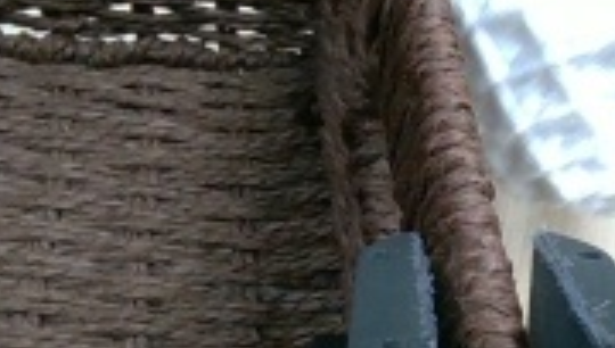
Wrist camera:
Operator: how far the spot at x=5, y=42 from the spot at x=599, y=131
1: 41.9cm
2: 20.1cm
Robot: 2
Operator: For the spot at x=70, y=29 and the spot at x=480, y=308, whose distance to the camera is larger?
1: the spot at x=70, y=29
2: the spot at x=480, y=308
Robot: 1
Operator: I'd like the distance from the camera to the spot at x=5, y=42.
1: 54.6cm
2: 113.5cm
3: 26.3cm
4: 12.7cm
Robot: 3
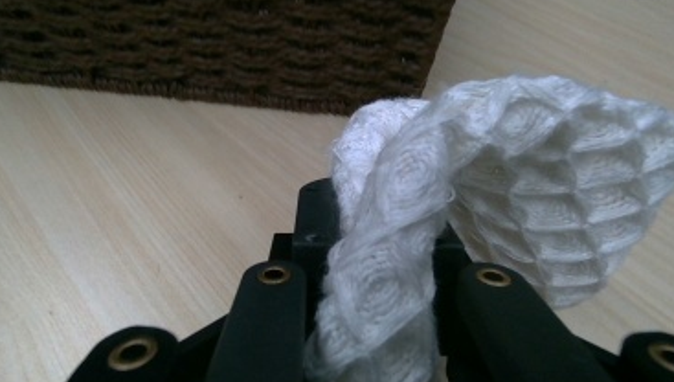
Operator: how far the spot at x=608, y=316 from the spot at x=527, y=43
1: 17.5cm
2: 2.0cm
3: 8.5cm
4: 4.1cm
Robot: 1
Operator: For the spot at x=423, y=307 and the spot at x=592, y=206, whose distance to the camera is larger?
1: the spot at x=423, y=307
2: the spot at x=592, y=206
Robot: 2
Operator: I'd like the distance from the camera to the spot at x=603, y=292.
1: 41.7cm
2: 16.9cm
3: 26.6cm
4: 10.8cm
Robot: 2
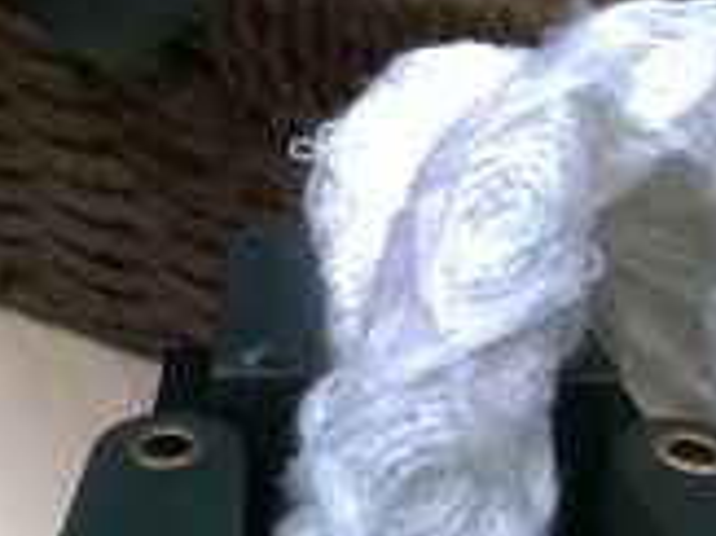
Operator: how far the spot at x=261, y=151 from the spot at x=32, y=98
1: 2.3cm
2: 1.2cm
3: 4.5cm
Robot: 3
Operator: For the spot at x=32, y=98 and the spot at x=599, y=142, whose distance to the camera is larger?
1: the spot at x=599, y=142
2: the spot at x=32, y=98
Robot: 2
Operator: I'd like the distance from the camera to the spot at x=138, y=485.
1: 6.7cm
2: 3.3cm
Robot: 1
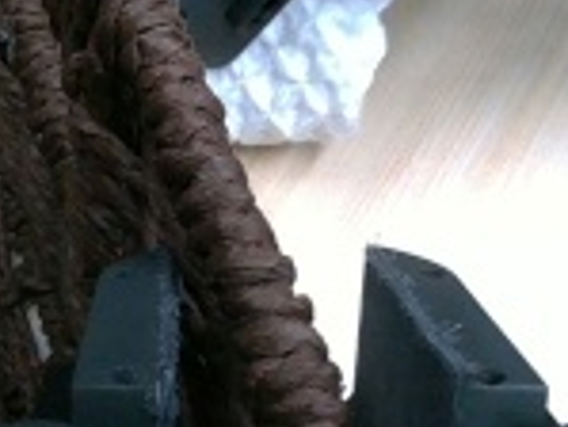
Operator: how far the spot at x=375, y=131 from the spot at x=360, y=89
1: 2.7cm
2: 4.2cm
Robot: 2
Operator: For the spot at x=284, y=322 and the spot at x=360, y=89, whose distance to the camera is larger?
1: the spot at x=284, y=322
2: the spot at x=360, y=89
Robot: 2
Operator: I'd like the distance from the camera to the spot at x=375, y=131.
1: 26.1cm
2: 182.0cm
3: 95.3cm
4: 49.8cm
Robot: 1
